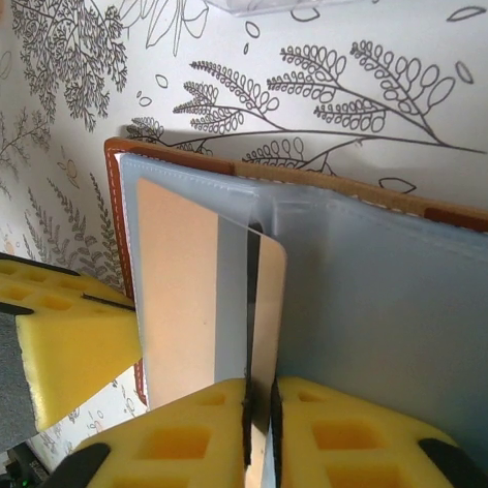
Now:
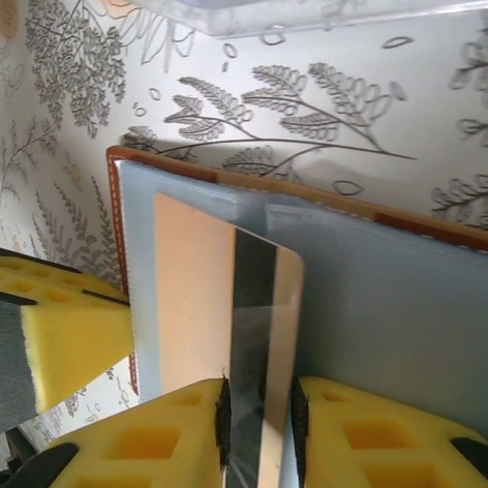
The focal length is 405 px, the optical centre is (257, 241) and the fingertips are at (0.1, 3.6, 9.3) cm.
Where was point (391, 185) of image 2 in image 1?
[452, 183]
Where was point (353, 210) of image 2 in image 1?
[396, 204]
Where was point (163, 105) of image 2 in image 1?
[172, 94]
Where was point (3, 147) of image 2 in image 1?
out of view
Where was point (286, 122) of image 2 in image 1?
[321, 111]
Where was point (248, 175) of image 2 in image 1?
[271, 167]
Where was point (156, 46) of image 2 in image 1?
[163, 26]
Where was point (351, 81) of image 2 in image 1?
[403, 61]
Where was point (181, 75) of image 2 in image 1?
[193, 60]
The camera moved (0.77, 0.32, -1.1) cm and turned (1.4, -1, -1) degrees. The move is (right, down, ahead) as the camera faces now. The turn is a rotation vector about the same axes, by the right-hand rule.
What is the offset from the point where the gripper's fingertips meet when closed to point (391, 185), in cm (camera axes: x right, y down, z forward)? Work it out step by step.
Same point in image 1: (452, 183)
Lens distortion: small
Corrected for the turn = (452, 183) rotated by (-1.4, 1, 1) degrees = (461, 196)
Disparity in x = 461 − 391 = 70 px
Pixels from centre = 461 − 257 = 204 px
Depth = (focal length × move right − pixels from centre × move ahead) ÷ disparity = (405 × 0.77 − 204 × (-1.1)) ÷ 70 = (311.85 − (-224.4)) ÷ 70 = 536.25 ÷ 70 = 7.7 cm
Right of the camera = (x − centre x) × depth ÷ focal length = (391 − 257) × 7.7 ÷ 405 = 2.5 cm
Down from the camera = (y − centre y) × depth ÷ focal length = (185 − 241) × 7.7 ÷ 405 = -1.1 cm
From the fingertips = (right, down, depth) − fingertips = (2.5, -1.1, 7.7) − (0.1, 3.6, 9.3) = (2.4, -4.7, -1.6) cm
Between the fingers? no
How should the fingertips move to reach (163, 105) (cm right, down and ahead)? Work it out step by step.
Same point in image 1: (172, 94)
Lens distortion: small
Corrected for the turn = (172, 94) rotated by (-1.4, 1, 1) degrees = (183, 104)
Disparity in x = 183 − 163 = 20 px
Pixels from centre = 183 − 257 = -74 px
Depth = (focal length × move right − pixels from centre × move ahead) ÷ disparity = (405 × 0.77 − (-74) × (-1.1)) ÷ 20 = (311.85 − 81.4) ÷ 20 = 230.45 ÷ 20 = 11.5 cm
Right of the camera = (x − centre x) × depth ÷ focal length = (163 − 257) × 11.5 ÷ 405 = -2.7 cm
Down from the camera = (y − centre y) × depth ÷ focal length = (105 − 241) × 11.5 ÷ 405 = -3.9 cm
From the fingertips = (right, down, depth) − fingertips = (-2.7, -3.9, 11.5) − (0.1, 3.6, 9.3) = (-2.8, -7.5, 2.2) cm
Between the fingers? no
